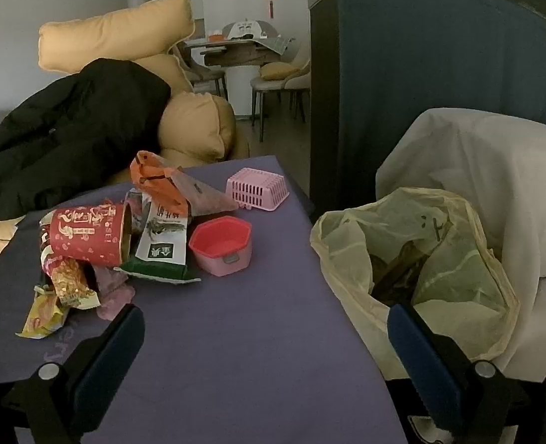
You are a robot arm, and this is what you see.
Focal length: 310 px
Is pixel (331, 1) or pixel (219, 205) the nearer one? I'd say pixel (219, 205).
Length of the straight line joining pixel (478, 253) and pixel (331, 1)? Close to 49.2 cm.
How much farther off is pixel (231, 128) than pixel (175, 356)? Around 43.8 cm deeper.
